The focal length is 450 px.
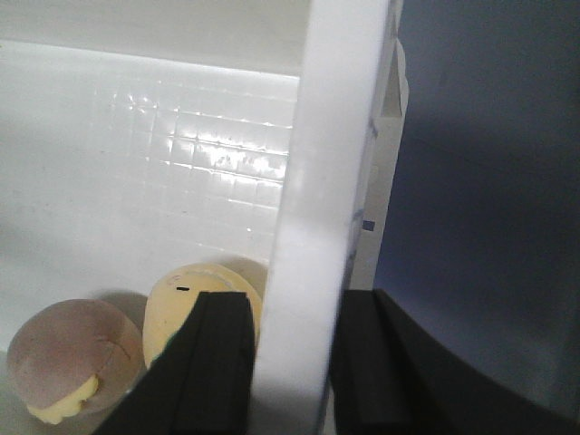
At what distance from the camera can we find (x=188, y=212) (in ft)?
1.159

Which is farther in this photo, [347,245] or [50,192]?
[50,192]

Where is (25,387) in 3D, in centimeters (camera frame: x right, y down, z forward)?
(-16.2, 11.4, 27.8)

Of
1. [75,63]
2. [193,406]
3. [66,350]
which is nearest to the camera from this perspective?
[193,406]

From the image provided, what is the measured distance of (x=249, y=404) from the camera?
8.9cm

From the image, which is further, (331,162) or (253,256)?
(253,256)

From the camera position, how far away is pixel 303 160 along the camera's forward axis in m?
0.090

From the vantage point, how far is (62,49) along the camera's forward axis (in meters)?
0.376

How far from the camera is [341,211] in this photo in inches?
3.52

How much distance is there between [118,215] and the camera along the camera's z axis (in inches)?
14.39

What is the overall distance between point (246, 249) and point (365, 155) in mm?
259

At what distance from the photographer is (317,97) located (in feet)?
0.297

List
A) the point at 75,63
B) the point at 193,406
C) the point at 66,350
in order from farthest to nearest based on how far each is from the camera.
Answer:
the point at 75,63 > the point at 66,350 > the point at 193,406

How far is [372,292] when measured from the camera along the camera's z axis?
11.0cm

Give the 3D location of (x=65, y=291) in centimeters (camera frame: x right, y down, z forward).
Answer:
(-18.6, 7.4, 37.5)

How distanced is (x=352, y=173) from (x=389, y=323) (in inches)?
1.35

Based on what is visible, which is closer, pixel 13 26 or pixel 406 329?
pixel 406 329

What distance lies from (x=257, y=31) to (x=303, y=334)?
0.675ft

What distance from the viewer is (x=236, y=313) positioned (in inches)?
3.99

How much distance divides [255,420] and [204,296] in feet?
0.102

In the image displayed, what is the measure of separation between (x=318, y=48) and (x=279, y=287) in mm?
49

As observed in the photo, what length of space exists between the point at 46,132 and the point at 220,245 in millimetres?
178

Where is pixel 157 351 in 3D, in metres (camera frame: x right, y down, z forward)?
(-0.087, 0.098, 0.296)
